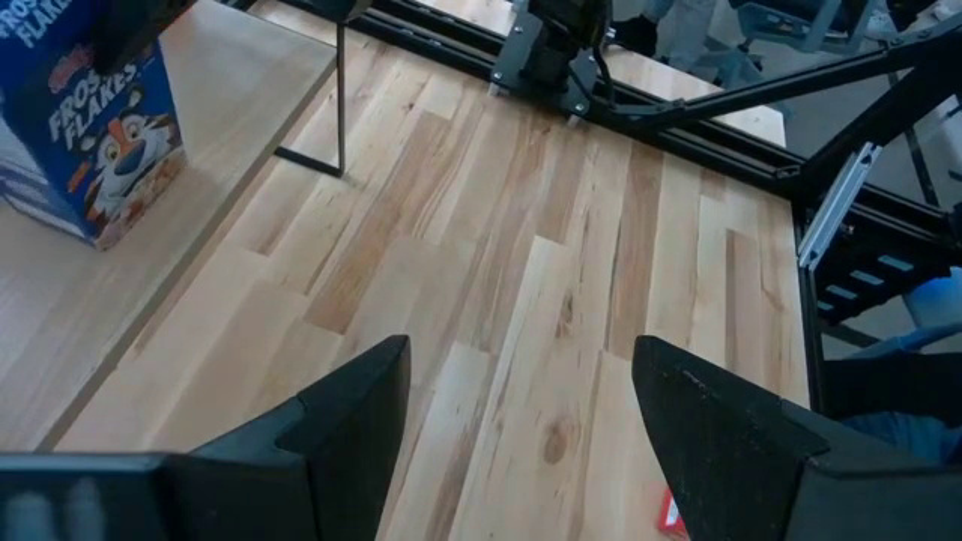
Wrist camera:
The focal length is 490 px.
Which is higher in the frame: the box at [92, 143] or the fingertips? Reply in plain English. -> In the frame, the box at [92, 143] appears higher than the fingertips.
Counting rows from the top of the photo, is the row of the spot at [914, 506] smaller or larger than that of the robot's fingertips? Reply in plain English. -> The row number is larger for the spot at [914, 506].
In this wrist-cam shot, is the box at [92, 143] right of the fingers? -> no
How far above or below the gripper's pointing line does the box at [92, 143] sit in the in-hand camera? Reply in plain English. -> To bring the jaws onto the box at [92, 143] vertically in the wrist view, the gripper should travel 0.037 metres up.
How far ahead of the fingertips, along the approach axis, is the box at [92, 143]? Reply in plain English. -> Only counting the approach direction, the box at [92, 143] is forward of the fingertip plane by 0.126 metres.
